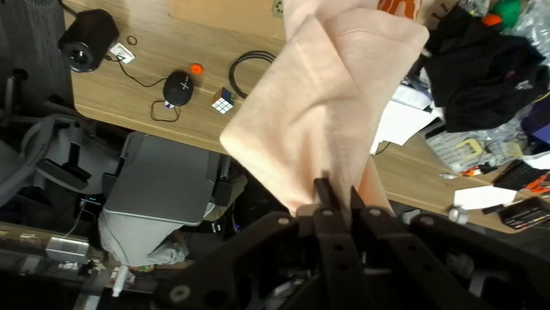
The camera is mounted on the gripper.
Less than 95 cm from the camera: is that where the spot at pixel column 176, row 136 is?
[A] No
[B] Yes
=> [A] No
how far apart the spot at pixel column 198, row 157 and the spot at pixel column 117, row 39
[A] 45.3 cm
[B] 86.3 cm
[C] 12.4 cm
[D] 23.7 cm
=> [B] 86.3 cm
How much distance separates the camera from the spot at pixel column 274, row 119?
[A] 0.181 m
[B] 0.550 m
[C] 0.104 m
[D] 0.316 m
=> [A] 0.181 m
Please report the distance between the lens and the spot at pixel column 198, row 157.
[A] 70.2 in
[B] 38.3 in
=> [A] 70.2 in
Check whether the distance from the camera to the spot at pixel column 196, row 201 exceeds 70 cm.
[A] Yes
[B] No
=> [A] Yes
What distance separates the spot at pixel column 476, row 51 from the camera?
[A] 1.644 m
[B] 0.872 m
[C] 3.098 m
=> [B] 0.872 m
